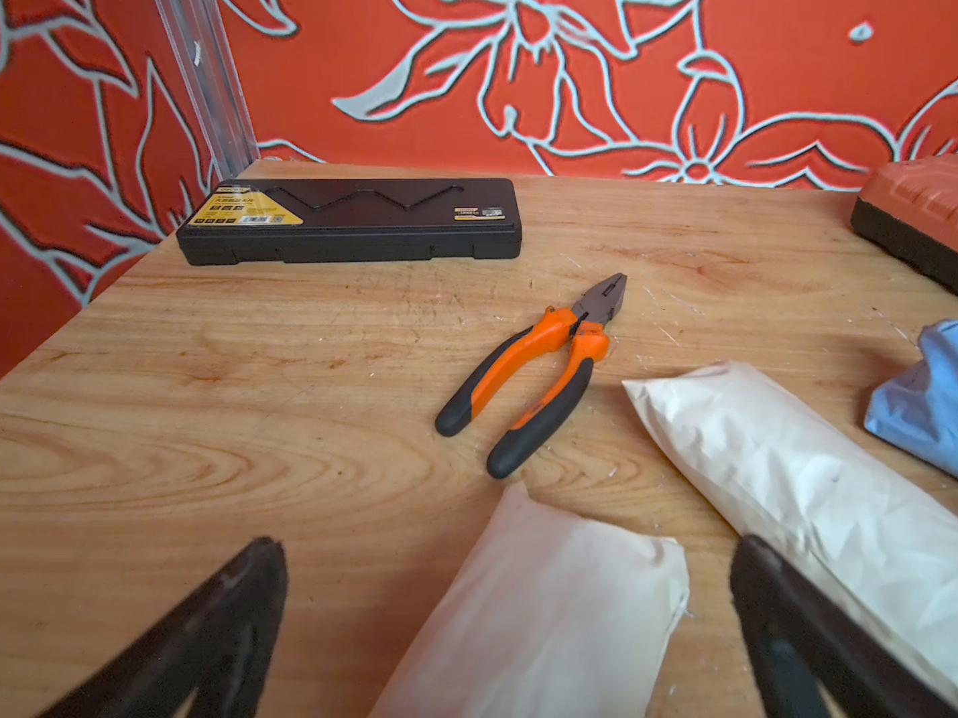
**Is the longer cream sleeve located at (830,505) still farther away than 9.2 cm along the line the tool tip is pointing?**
No.

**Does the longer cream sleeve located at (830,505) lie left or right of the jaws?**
Right.

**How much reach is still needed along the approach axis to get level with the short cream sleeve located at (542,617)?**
Around 1.4 cm.

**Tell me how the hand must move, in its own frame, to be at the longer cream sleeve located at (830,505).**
Right by 11.1 cm, down by 4.1 cm, forward by 4.7 cm.

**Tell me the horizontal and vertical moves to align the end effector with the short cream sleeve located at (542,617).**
Right by 1.0 cm, down by 4.4 cm.

